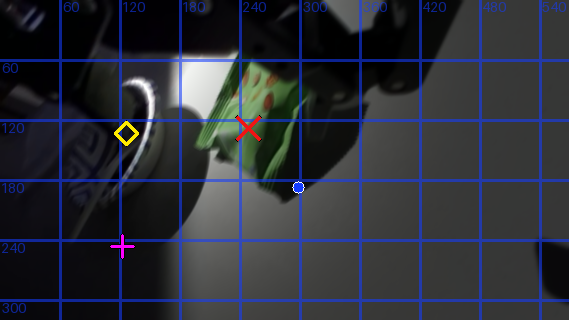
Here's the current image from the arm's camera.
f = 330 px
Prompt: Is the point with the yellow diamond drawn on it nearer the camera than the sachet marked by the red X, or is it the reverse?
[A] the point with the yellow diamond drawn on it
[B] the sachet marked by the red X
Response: A

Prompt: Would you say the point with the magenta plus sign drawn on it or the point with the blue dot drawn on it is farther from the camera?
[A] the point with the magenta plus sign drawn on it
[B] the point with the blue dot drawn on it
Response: A

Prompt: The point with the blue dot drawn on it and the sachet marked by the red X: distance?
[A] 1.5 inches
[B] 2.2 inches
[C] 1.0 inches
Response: B

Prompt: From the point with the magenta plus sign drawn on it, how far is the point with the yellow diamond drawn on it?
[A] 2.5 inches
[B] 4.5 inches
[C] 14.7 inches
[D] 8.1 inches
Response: D

